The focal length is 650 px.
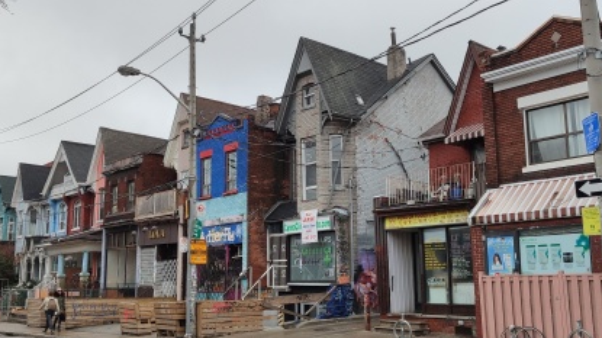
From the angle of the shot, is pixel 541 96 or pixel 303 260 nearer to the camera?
pixel 541 96

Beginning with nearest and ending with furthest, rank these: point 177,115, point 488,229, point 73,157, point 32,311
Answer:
point 488,229 < point 32,311 < point 177,115 < point 73,157

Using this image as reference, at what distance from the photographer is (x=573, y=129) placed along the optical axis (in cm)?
1583

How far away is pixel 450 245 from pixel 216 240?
1268cm

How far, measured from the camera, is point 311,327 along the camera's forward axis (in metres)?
21.5

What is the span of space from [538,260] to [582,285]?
9.20ft

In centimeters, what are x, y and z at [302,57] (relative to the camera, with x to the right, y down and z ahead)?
(6, -468, 2722)

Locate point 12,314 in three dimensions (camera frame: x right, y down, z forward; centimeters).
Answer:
(-1433, 720, 3214)

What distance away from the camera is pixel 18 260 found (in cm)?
4889

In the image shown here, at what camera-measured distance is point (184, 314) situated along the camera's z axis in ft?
67.4

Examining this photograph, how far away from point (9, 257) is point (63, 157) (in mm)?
10965

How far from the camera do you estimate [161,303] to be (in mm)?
21090

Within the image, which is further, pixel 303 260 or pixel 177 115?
pixel 177 115

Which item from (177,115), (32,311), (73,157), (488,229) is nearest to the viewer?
(488,229)

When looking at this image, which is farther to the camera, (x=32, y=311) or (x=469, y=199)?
(x=32, y=311)

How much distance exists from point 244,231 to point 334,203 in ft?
15.2

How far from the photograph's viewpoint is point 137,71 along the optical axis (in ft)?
65.3

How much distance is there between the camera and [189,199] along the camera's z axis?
20.4 meters

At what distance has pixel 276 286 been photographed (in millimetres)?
26852

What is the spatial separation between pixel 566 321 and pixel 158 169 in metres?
26.8

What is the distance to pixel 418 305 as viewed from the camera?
21.4m

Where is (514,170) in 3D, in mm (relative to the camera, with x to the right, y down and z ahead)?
(5499, 37, 16810)

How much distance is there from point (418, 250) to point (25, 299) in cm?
2348
